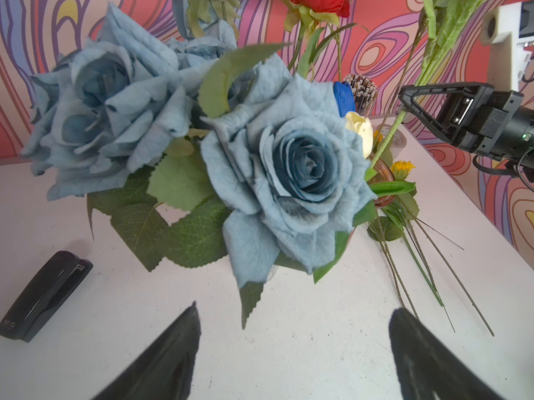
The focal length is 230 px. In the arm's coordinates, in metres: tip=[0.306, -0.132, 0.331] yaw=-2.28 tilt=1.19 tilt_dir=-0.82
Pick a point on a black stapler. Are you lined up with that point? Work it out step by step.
Black stapler: at (43, 297)
Going straight down, the gripper lands at: (238, 376)
Offset right in the image ≈ -0.262 m
Offset up in the image ≈ 0.073 m
Image right, in the arm's axes = (cos(yaw), sin(yaw)) = (cos(-2.28), sin(-2.28)) = (-0.651, -0.759)
Image up, in the arm's axes = (-sin(yaw), cos(yaw)) = (0.759, -0.651)
Move = offset right · image right + offset up · image up = -0.262 · (-0.651, -0.759) + 0.073 · (0.759, -0.651) = (0.226, 0.151) m
New position = tip + move = (0.306, -0.132) + (0.226, 0.151) = (0.532, 0.019) m
Distance to move = √(0.226² + 0.151²) = 0.272 m
Lined up (within 0.02 m)? 0.272 ≥ 0.02, so no
